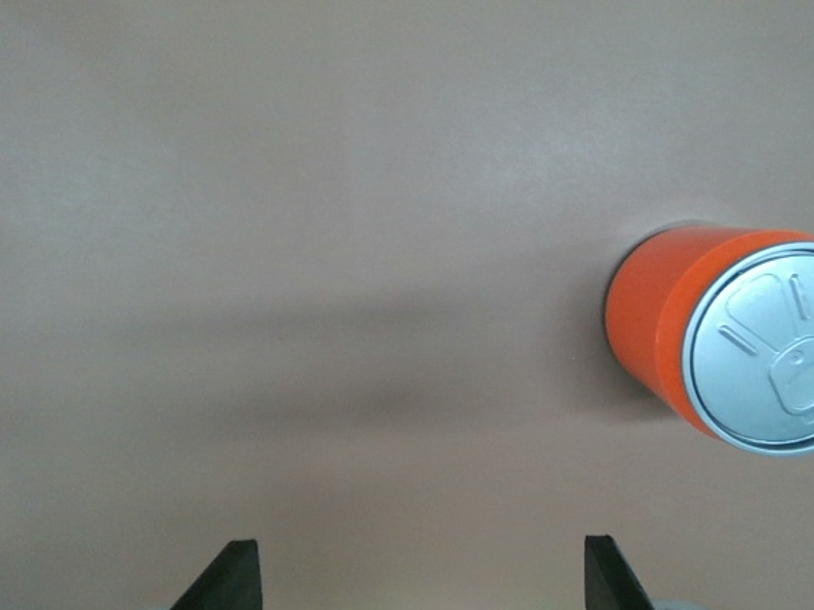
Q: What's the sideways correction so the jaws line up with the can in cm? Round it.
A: 24 cm to the right.
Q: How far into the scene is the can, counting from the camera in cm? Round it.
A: ~41 cm.
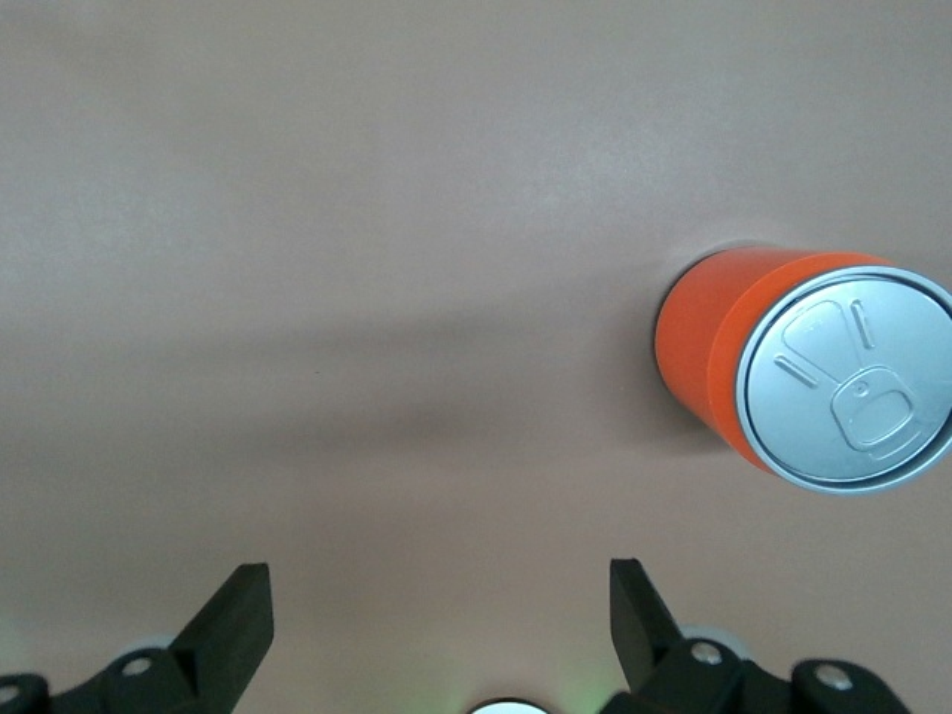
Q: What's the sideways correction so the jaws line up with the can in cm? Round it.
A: 25 cm to the right.
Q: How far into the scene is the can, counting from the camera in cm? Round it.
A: ~40 cm.
